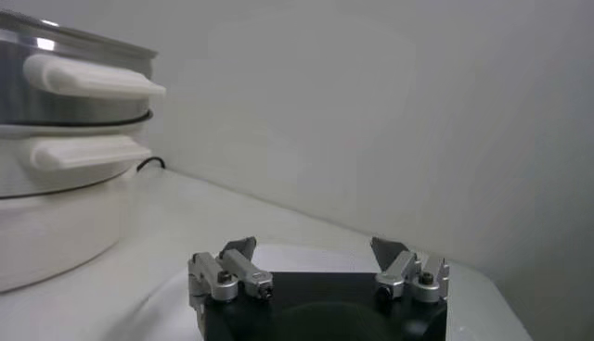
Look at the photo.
The spot at (330, 30) is how far from the camera in cm? Tell me briefly. -> The estimated depth of the spot at (330, 30) from the camera is 48.4cm.
Give me the range from the camera to the spot at (337, 39). Use cm. Tell me briefly. -> Looking through the camera, the spot at (337, 39) is about 48.1cm away.
What's the distance from my viewpoint to the spot at (575, 174) in cm? Tell me briefly. -> The depth of the spot at (575, 174) is 42.6cm.
Going by depth from the camera, is the spot at (292, 62) the nearer one relative to the spot at (93, 84)? -> nope
Please determine how far apart the spot at (575, 174) and the spot at (117, 54) are. Use cm. Tell me briefly. -> The actual distance between the spot at (575, 174) and the spot at (117, 54) is close to 58.1cm.
depth of the spot at (117, 54)
Use cm. Tell me briefly. -> The spot at (117, 54) lies at roughly 26.1cm from the camera.
What's the z-distance of the spot at (366, 202) from the camera in cm? Tell me briefly. -> The spot at (366, 202) is at a depth of 51.8cm.
Find the real distance, not the image one, between the spot at (292, 62) and the spot at (337, 39). Use cm. Tell me briefly. -> The spot at (292, 62) and the spot at (337, 39) sit about 8.4cm from each other.
